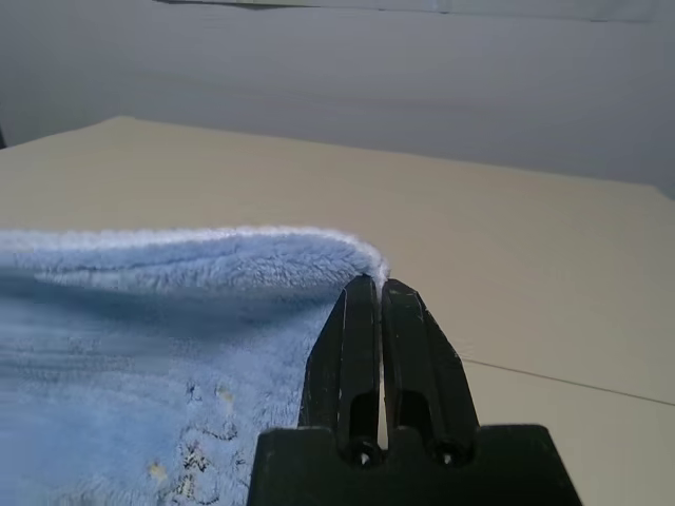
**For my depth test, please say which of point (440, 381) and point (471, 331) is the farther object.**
point (471, 331)

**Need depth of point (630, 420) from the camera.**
~322 millimetres

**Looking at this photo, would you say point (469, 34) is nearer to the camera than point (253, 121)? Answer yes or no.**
yes

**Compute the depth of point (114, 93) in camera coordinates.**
~1121 millimetres

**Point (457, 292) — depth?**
~459 millimetres

